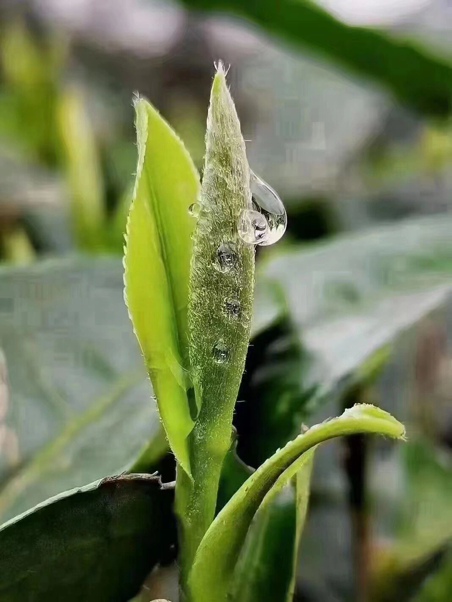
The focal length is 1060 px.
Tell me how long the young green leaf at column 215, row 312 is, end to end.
About 2.6 centimetres.
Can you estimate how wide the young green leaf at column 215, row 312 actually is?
0.3 centimetres or so.
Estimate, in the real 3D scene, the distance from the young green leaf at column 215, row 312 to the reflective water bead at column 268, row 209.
The distance is about 1.0 centimetres.
